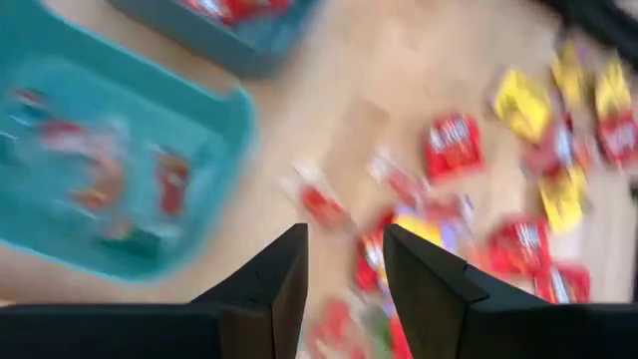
side-to-side offset of the yellow packet at column 521, row 100 from fingertips
(Unit: millimetres) Roughly is fine. Don't use digits.
=> right: two hundred thirty-five millimetres
Are the gripper fingertips closer than 500 millimetres to the red packet at column 453, row 141?
=> yes
What would it take, sideways and vertically, for the arm to point at the teal bin at column 103, row 88 in millimetres? Roughly is fine. Don't use digits.
=> left: one hundred ninety-one millimetres, then up: thirty-nine millimetres
Given the gripper's current pointing direction, how far ahead of the fingertips is the yellow packet at column 521, row 100 in millimetres? Roughly is fine. Don't use digits.
=> three hundred ten millimetres
Robot, how far up or down in your own frame do you need to shift to line up with the yellow packet at column 521, row 100 in millimetres? Roughly is fine. Don't use digits.
=> up: seventeen millimetres
After a 230 millimetres push forward along its pointing axis, is the end effector still shy of the teal bin at column 103, row 88?
=> no
